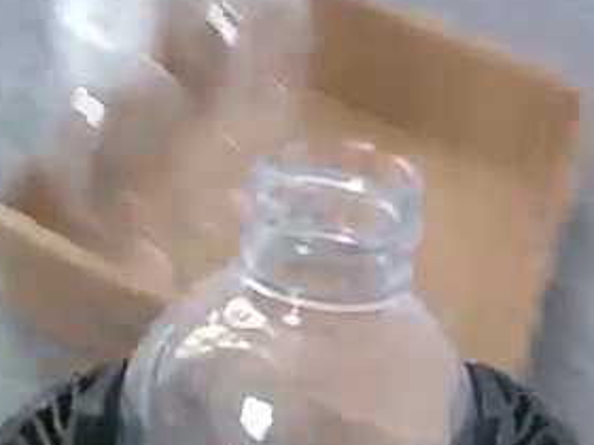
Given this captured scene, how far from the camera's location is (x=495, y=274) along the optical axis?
13.82 inches

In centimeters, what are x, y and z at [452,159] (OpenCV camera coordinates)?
(6.3, -2.5, 38.5)

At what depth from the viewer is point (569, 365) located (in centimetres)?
32.6

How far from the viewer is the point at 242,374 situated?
0.391 ft

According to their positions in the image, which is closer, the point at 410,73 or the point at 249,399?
the point at 249,399

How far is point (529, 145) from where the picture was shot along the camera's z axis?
14.79 inches

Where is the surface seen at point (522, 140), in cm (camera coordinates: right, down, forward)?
(8.9, -3.2, 37.6)

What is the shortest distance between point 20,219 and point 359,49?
0.157 m

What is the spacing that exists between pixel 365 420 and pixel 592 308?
24.4cm

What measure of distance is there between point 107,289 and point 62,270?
0.017 m

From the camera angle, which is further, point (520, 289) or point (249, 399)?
point (520, 289)

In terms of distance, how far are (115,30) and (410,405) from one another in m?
0.158

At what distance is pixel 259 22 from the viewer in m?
0.293

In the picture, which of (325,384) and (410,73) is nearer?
(325,384)

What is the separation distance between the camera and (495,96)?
14.54 inches

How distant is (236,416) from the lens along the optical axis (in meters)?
0.118

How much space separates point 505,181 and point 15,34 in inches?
8.24

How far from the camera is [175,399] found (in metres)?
0.120

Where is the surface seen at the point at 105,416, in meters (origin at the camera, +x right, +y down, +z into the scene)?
(-0.024, 0.024, 0.119)

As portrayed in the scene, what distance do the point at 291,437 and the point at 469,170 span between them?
278 mm

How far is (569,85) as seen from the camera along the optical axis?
351 millimetres
